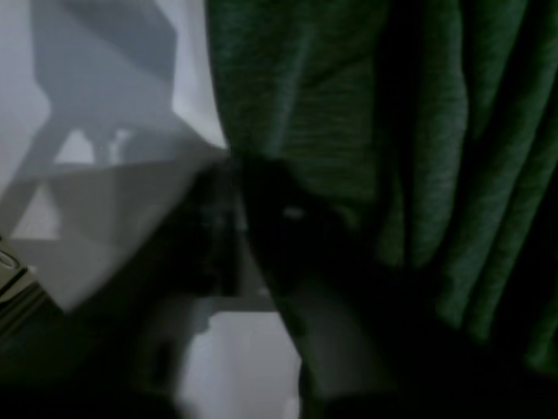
distance from camera to the surface at <140, 87> (millimeters):
95
distance between the surface at <451, 58> and the surface at <174, 86> (millimeters):
77
lens-to-surface at <174, 86> distance (millimeters):
95
estimated depth of the surface at <451, 58> (millimeters):
86
